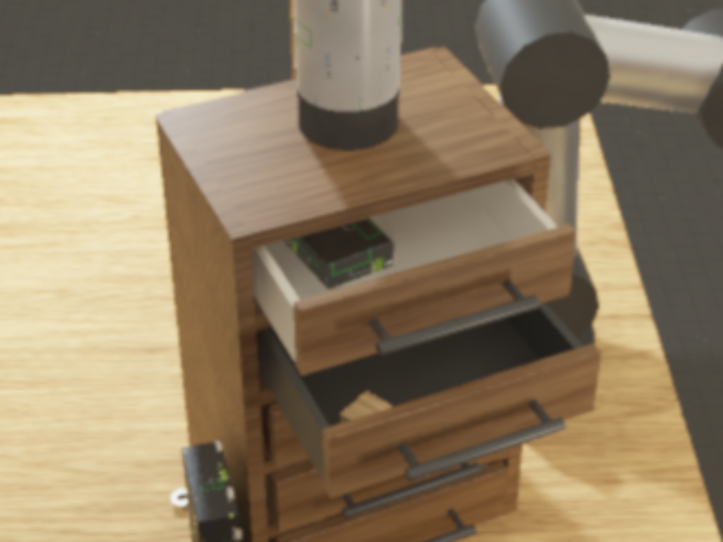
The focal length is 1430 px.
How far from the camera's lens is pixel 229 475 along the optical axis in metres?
1.354

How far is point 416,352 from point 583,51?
338 millimetres

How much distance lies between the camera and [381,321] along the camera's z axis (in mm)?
1116

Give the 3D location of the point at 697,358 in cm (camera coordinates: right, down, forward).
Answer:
(60.9, 15.9, 260.0)

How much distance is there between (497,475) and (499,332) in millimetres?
196

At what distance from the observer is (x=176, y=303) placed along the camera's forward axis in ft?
4.520

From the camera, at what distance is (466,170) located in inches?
46.71

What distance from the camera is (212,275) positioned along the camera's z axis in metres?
1.208

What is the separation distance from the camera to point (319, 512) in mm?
1332

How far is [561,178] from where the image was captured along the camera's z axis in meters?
1.471

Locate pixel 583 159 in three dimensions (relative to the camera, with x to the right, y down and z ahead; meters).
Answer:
(0.309, -0.156, 1.984)

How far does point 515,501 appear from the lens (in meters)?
1.470

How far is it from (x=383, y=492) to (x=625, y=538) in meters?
0.271

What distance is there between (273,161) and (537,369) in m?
0.279
